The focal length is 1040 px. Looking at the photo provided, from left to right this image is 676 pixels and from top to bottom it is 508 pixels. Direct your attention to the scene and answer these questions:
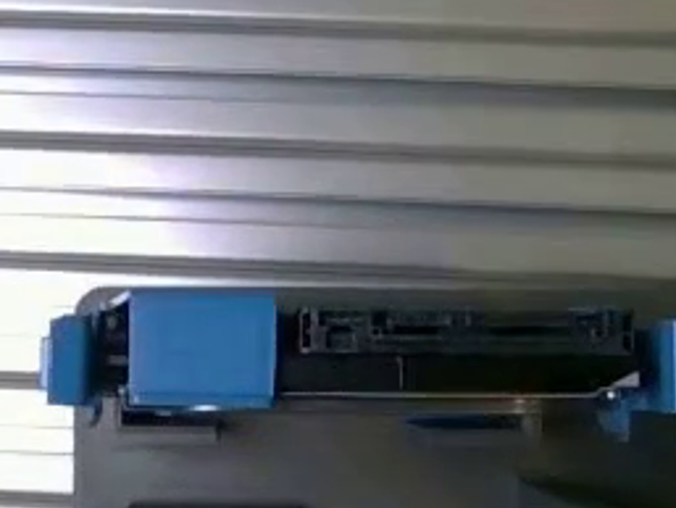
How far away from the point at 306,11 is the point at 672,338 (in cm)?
20.2

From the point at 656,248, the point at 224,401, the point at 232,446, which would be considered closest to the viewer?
the point at 224,401

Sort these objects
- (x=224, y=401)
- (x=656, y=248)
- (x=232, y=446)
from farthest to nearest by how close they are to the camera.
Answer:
(x=656, y=248) → (x=232, y=446) → (x=224, y=401)

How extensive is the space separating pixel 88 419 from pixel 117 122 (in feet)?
0.32

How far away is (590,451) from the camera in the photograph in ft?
1.11

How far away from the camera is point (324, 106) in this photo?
34.8 cm

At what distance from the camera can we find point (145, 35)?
1.130 feet

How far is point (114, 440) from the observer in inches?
12.80

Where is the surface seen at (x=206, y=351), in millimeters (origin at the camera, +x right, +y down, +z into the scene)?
(-23, 17, 179)

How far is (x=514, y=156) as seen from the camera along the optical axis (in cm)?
35.4

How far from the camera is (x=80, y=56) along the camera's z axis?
0.34 m

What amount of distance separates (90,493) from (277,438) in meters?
0.06

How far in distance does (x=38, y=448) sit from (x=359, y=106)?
15.4cm

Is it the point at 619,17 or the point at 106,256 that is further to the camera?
the point at 619,17

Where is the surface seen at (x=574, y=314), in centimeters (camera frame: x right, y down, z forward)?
(4.2, 1.1, 19.4)

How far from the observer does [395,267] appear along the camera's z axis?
1.136 feet

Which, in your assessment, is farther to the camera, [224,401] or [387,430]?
[387,430]

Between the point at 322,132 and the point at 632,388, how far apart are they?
0.580 ft

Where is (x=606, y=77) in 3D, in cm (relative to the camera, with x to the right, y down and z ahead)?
(8.5, -5.6, 35.8)

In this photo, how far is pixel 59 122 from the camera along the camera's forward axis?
0.34 m

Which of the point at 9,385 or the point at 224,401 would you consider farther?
the point at 9,385

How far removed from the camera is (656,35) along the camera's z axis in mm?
361

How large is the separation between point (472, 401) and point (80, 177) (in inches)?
7.52
